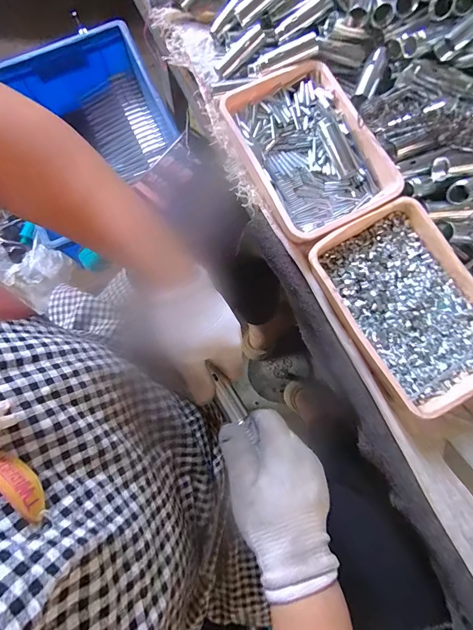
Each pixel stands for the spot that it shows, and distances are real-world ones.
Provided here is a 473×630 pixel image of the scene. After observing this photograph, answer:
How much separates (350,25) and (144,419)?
479 mm

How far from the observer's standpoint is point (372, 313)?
0.375 meters

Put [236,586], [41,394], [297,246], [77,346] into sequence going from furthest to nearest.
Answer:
[236,586]
[297,246]
[77,346]
[41,394]

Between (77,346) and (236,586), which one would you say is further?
(236,586)

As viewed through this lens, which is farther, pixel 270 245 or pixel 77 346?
pixel 270 245

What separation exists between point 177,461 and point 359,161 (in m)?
0.376

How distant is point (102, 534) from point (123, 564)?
25 mm

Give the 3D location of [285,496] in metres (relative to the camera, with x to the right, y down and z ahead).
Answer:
(0.037, 0.138, 0.268)

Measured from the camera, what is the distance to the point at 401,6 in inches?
14.92

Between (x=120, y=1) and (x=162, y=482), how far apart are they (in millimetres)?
1780

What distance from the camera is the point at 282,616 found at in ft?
0.832

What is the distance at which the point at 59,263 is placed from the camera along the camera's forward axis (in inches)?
26.08

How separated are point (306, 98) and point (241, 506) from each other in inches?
17.19

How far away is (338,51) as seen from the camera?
15.46 inches

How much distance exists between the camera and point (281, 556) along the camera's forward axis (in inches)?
10.24

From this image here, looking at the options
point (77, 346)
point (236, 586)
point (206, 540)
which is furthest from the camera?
point (236, 586)

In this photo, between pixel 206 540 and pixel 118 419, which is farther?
pixel 206 540

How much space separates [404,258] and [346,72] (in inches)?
9.81

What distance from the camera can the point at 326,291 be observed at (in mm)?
373

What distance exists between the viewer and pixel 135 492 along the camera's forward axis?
22.9 centimetres

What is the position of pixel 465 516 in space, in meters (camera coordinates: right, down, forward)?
(0.228, 0.200, 0.361)

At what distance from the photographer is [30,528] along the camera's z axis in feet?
0.535

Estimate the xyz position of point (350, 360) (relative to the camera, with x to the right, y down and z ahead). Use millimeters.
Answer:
(122, 48, 376)
